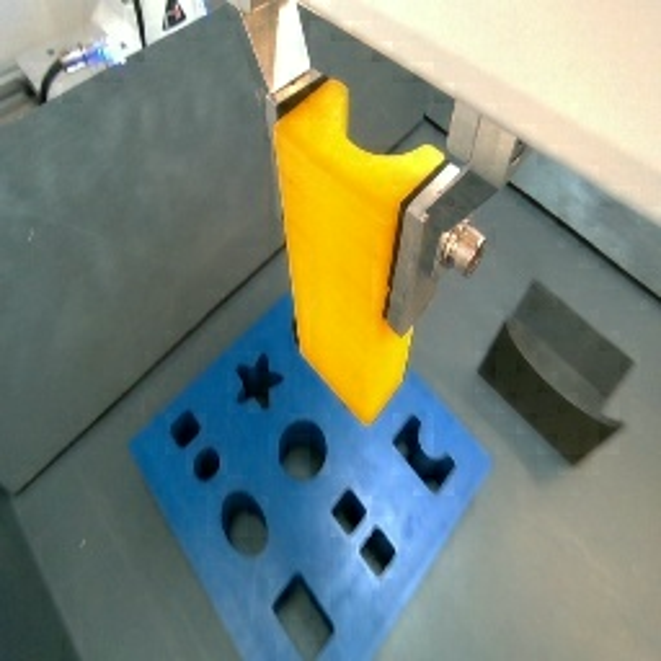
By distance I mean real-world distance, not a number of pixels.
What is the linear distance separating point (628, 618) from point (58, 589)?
0.496 metres

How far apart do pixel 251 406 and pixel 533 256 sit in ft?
1.297

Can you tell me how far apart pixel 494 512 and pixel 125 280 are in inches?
15.51

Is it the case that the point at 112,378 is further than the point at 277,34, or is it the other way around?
the point at 112,378

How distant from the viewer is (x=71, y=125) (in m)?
0.317

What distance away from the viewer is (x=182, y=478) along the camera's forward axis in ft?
1.106

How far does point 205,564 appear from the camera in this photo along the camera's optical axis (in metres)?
0.311

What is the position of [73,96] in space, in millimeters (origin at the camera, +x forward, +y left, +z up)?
(312, 194, 138)

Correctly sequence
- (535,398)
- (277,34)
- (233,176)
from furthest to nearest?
1. (233,176)
2. (535,398)
3. (277,34)

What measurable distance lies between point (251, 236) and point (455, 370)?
0.263 m

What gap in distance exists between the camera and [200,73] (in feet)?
1.250

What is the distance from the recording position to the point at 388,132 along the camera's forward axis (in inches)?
23.33

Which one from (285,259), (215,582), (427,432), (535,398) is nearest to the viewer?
(215,582)

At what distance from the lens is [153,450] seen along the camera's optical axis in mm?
347

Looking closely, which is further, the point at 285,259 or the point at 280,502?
the point at 285,259

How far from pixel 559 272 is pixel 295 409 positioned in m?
0.377

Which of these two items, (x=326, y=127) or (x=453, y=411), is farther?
(x=453, y=411)

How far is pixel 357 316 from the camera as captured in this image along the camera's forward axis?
142 mm

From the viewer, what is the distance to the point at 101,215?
358 millimetres

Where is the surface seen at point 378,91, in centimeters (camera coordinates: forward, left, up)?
(55.6, -7.7, 25.1)

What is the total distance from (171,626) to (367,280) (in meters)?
0.319

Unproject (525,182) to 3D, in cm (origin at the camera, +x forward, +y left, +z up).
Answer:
(58.1, -29.4, 16.5)

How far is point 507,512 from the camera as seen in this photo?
38.7cm
